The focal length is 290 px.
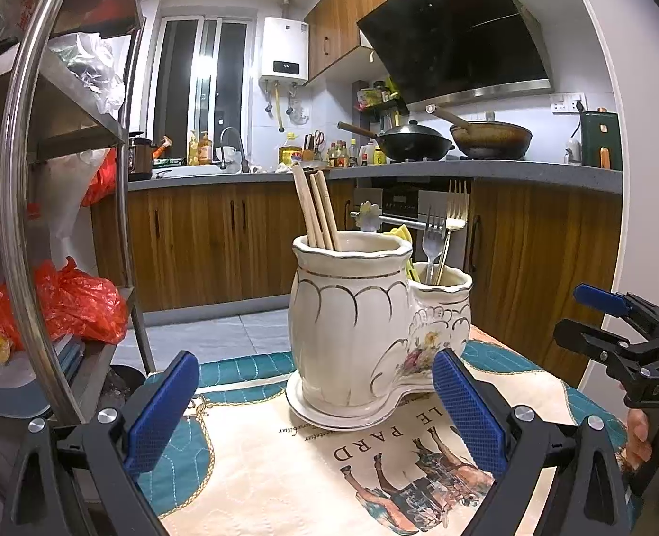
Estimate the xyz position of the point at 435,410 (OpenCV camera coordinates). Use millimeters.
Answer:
(102, 134, 241)

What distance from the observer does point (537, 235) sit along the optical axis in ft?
1.74

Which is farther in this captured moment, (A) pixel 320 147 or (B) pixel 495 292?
(A) pixel 320 147

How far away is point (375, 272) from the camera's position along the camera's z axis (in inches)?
7.04

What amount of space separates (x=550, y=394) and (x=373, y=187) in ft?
3.23

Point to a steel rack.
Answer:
(13, 189)

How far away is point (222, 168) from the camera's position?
1.72 metres

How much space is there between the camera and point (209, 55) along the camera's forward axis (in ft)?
5.53

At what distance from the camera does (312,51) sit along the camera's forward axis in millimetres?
1699

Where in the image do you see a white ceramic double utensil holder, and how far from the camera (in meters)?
[354, 332], 0.180 meters

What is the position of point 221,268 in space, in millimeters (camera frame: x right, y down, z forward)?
(-578, 0, 1500)

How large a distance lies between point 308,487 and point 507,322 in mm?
655

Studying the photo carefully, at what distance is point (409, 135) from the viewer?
112.3 centimetres

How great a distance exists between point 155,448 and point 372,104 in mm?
1958

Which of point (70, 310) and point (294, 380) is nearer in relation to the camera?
point (294, 380)

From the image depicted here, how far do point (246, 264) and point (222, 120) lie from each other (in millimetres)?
1197

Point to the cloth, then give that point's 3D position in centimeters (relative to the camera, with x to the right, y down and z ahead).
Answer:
(278, 493), at (-3.2, 15.2, 15.2)

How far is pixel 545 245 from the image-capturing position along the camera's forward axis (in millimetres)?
516

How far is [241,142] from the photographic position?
6.251ft

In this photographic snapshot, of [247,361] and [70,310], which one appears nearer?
[247,361]
